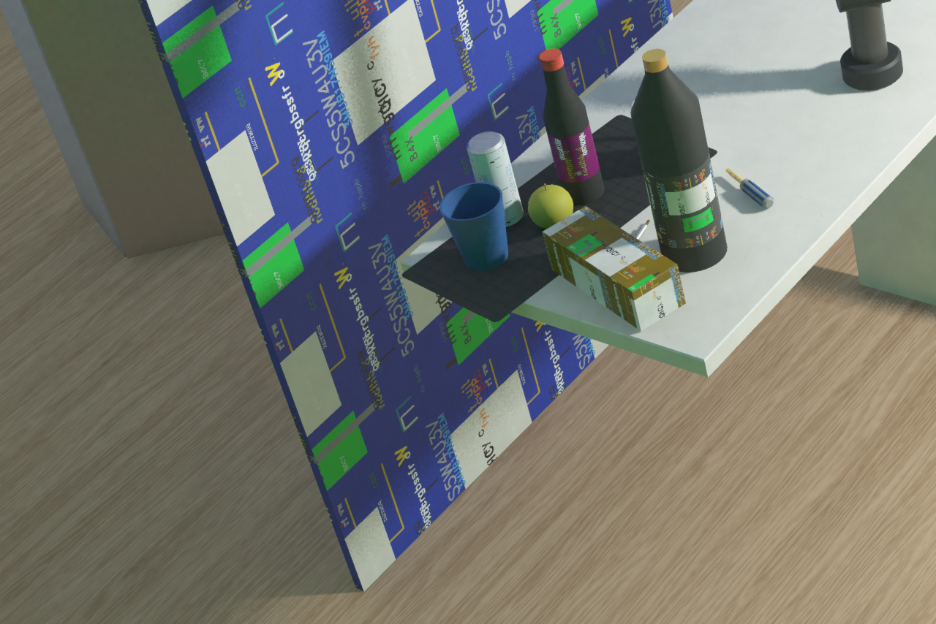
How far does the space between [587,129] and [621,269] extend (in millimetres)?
276

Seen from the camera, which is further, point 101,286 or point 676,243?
point 101,286

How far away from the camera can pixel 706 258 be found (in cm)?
280.2

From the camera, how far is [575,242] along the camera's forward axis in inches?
110.67

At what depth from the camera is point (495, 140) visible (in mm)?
2921

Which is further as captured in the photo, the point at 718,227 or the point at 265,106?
the point at 265,106

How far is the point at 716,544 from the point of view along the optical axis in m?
3.58

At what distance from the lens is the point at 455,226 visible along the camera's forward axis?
9.424ft

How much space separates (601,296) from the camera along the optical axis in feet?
9.15

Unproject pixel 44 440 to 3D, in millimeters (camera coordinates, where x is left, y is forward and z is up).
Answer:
(838, 4230, -255)

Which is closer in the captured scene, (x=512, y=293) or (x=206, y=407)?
(x=512, y=293)

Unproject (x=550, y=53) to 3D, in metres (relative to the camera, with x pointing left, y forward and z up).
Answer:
(-0.112, 2.877, 0.348)

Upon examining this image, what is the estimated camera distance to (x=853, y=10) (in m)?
2.99

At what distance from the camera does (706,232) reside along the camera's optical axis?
2781 millimetres

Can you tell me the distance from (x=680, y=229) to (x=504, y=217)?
302 mm

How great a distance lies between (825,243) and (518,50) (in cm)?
96.2

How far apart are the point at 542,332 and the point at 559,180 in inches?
36.51

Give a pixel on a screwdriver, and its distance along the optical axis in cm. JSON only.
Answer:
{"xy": [752, 191], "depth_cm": 289.5}

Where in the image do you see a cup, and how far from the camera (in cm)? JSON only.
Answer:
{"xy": [477, 224], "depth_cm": 286.0}
